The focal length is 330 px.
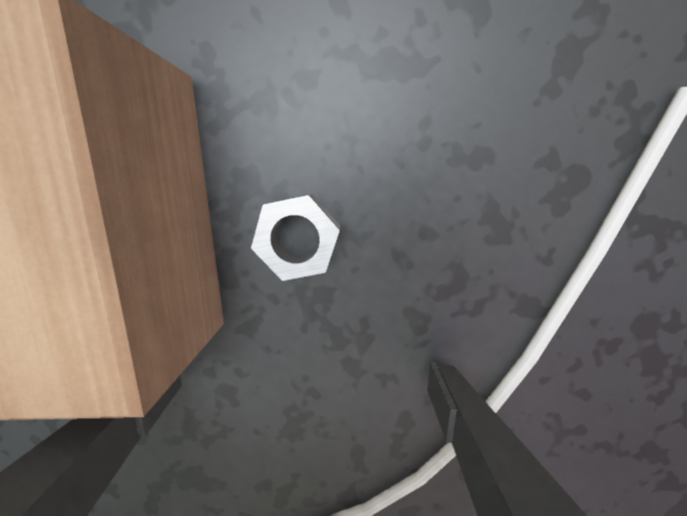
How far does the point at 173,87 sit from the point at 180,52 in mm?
16

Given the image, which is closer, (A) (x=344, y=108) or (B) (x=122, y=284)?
(B) (x=122, y=284)

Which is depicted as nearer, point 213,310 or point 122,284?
point 122,284

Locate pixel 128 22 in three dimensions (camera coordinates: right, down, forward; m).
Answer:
(-0.052, -0.057, 0.080)

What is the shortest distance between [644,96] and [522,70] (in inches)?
1.24

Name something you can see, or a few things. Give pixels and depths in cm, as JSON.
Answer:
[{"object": "block", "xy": [97, 218], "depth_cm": 5.0}, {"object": "nut", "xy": [281, 255], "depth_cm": 8.5}]

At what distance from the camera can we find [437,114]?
0.274ft

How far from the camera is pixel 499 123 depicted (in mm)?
84

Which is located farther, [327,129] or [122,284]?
[327,129]

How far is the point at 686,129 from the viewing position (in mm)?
83

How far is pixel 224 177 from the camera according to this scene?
8.8cm

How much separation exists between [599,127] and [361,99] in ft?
0.199

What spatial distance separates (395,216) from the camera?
0.294ft

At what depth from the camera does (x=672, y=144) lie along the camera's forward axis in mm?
84

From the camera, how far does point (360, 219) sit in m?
0.090

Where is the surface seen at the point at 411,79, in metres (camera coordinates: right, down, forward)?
(0.017, -0.044, 0.082)

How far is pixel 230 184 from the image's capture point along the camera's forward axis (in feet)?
0.289

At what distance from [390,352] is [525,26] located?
9.1 centimetres
